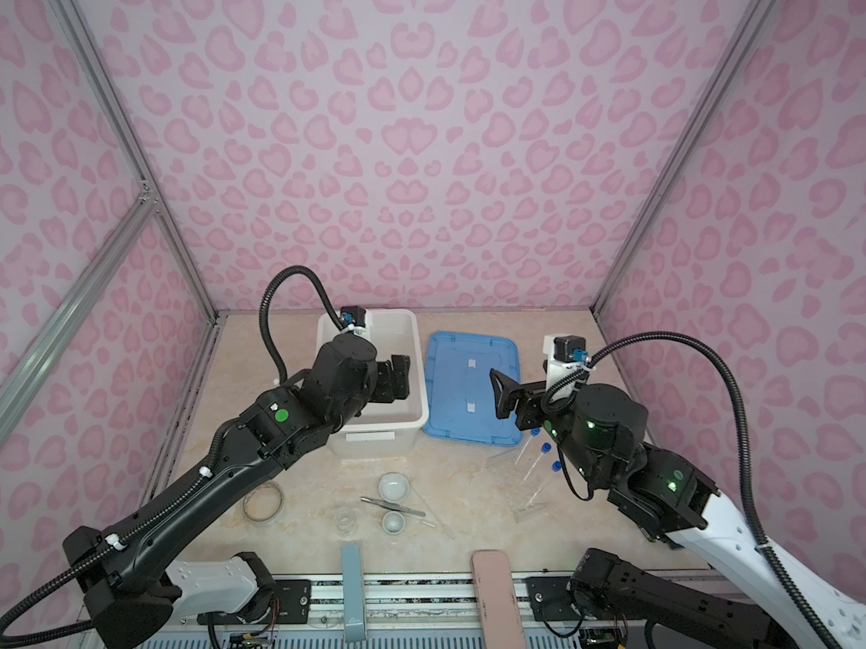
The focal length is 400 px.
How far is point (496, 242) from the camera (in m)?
1.089
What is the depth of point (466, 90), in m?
0.824
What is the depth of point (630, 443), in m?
0.434
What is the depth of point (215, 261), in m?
1.125
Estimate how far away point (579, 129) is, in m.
0.874
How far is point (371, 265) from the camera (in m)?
1.147
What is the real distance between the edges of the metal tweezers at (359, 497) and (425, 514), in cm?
14.4
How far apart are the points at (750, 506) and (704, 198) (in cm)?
70.8
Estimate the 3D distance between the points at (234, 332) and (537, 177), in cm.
91.1
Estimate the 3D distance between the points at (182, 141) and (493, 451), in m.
0.981
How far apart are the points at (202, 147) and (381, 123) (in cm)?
40.1
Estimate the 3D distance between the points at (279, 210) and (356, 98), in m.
0.323
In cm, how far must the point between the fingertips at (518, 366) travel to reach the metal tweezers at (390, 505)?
41.9
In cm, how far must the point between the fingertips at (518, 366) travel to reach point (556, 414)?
12.6
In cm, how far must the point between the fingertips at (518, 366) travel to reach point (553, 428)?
13.8
